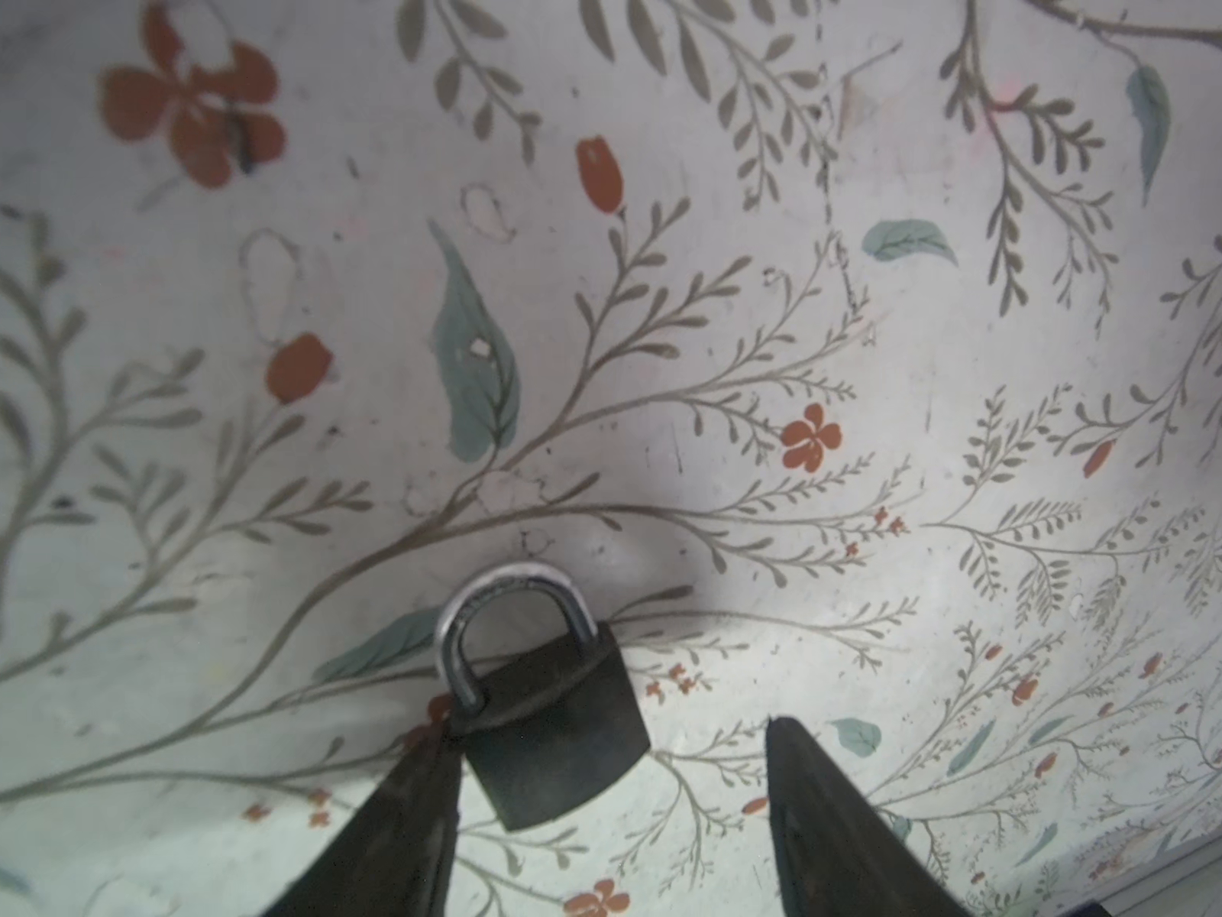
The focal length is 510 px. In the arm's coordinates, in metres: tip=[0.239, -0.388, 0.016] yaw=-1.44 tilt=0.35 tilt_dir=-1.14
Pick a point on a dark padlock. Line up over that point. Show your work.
Dark padlock: at (547, 727)
Spot straight below the gripper: (612, 744)
Offset right in the picture: about -0.011 m
Offset up in the picture: about 0.008 m
Picture right, in the arm's axes = (cos(yaw), sin(yaw)) = (cos(-1.44), sin(-1.44)) = (0.130, -0.991)
Picture up, in the arm's axes = (-sin(yaw), cos(yaw)) = (0.991, 0.130)
Move = offset right * picture right + offset up * picture up = -0.011 * (0.130, -0.991) + 0.008 * (0.991, 0.130) = (0.006, 0.012) m
New position = tip + move = (0.239, -0.388) + (0.006, 0.012) = (0.245, -0.376) m
Distance to move = sqrt(0.006^2 + 0.012^2) = 0.013 m
Lined up to begin with (within 0.02 m)? 0.013 < 0.02, so yes
